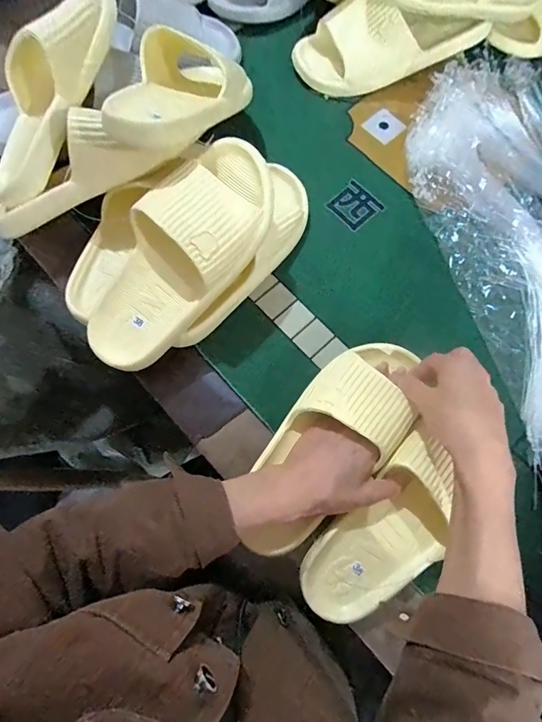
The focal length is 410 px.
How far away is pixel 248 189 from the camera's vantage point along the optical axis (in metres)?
0.402

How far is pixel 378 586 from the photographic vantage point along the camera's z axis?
36.0 centimetres

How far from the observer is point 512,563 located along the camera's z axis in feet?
0.883

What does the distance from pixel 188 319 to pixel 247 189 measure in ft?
0.447

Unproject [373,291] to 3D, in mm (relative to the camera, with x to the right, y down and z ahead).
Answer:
(121, -81, 480)

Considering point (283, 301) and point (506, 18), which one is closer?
point (283, 301)

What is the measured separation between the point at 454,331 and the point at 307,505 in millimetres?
263

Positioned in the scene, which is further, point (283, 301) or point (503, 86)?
point (503, 86)

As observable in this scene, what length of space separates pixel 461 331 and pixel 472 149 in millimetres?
213

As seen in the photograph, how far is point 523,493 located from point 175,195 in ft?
1.462

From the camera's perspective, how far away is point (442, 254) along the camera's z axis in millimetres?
479

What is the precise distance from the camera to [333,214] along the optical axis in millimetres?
511

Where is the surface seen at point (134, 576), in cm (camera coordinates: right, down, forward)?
(-10.5, 16.7, 31.4)

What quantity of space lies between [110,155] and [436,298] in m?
0.383

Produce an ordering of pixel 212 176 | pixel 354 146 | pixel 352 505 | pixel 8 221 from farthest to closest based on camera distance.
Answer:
pixel 354 146 → pixel 8 221 → pixel 212 176 → pixel 352 505

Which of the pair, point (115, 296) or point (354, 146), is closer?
point (115, 296)

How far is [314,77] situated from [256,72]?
7.9cm

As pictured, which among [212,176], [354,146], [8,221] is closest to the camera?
[212,176]

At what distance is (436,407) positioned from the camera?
13.16 inches

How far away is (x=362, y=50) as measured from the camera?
0.547m

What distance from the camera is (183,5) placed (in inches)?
23.81

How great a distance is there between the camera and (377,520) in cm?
38.0

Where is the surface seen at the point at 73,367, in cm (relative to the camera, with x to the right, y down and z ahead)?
(-31.7, 1.2, 68.2)
